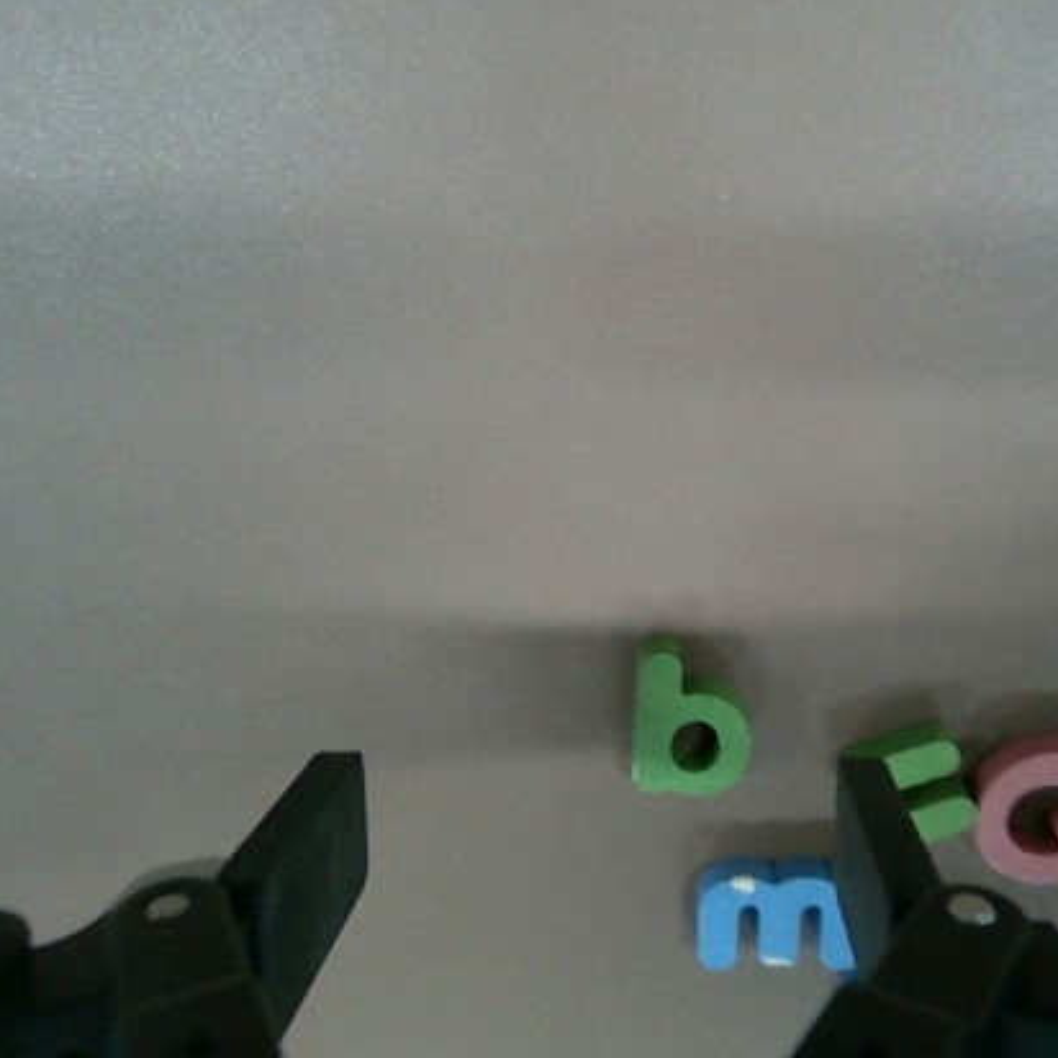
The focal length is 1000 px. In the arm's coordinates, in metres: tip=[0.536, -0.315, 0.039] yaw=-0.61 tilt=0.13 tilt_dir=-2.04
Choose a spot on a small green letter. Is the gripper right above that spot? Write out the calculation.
Small green letter: pixel (689, 748)
Where the gripper would land: (607, 696)
Gap right in the image ≈ 0.018 m
Gap up in the image ≈ -0.013 m
Image right, in the arm's axes = (cos(yaw), sin(yaw)) = (cos(-0.61), sin(-0.61)) = (0.820, -0.573)
Image up, in the arm's axes = (-sin(yaw), cos(yaw)) = (0.573, 0.820)
Move = gap right × image right + gap up × image up = 0.018 × (0.820, -0.573) + (-0.013) × (0.573, 0.820) = (0.007, -0.021) m
New position = tip + move = (0.536, -0.315) + (0.007, -0.021) = (0.543, -0.336) m
Distance to move = √(0.007² + (-0.021)²) = 0.022 m
Lined up (within 0.02 m)? 0.022 ≥ 0.02, so no
